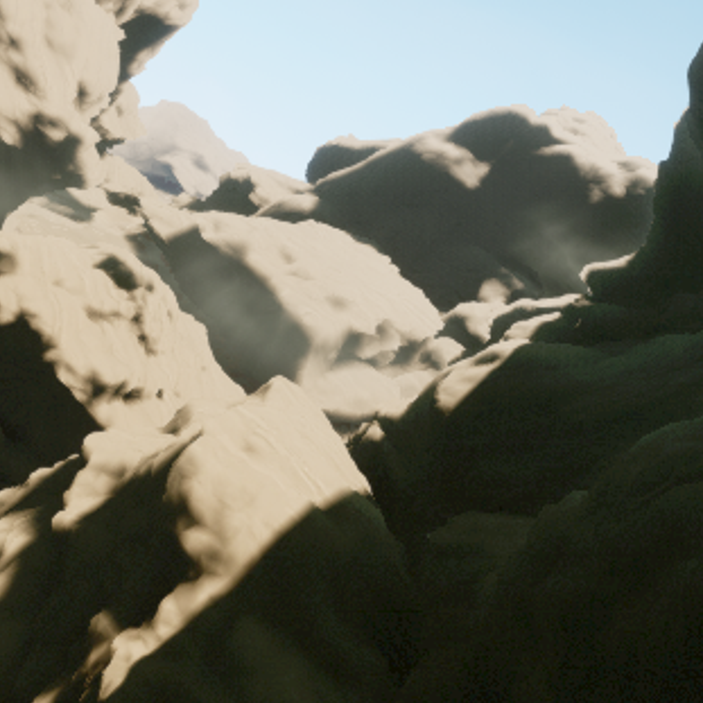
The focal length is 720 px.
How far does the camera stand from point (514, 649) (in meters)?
21.1

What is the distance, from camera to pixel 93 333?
133 ft

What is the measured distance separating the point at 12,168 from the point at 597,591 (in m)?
70.6

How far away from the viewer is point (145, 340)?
1735 inches

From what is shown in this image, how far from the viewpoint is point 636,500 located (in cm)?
1736

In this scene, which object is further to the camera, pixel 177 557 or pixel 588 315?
pixel 588 315

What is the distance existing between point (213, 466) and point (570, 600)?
13182 millimetres

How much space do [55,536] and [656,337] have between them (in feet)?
95.2

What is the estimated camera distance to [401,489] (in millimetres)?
37188

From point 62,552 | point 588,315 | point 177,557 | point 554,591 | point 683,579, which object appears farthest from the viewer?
point 588,315

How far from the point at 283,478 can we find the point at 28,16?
67.0 meters

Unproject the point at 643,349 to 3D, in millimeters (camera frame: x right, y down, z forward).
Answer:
(13939, -533, 37659)

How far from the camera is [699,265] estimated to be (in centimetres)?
4303

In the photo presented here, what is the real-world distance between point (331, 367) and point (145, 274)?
31000mm

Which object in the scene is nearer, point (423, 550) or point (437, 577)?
point (437, 577)

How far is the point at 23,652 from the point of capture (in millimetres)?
23708

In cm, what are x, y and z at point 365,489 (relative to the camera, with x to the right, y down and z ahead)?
(34, 560, 3312)

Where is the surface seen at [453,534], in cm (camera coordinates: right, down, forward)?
(328, 599, 2714)

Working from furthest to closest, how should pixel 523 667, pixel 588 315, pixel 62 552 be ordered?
pixel 588 315 → pixel 62 552 → pixel 523 667

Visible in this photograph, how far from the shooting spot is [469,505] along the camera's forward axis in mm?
32160

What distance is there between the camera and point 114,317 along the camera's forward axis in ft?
138

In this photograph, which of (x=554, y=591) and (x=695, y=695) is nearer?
(x=695, y=695)

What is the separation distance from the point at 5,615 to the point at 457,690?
47.6 ft
